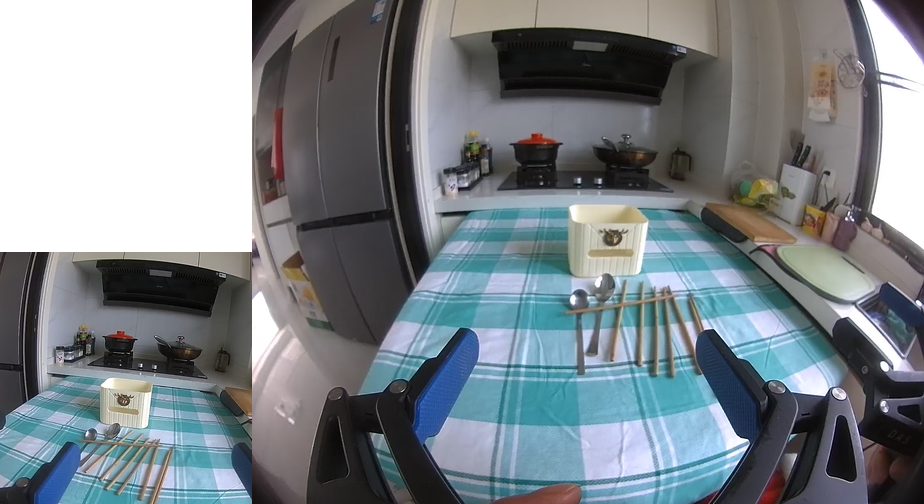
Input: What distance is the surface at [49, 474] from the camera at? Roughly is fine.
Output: Estimated at 3 inches.
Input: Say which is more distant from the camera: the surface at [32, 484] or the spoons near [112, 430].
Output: Looks like the spoons near [112, 430].
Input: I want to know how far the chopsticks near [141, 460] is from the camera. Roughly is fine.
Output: 17 inches from the camera.
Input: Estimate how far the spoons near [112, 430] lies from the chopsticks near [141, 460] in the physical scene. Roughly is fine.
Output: Roughly 6 inches in a straight line.
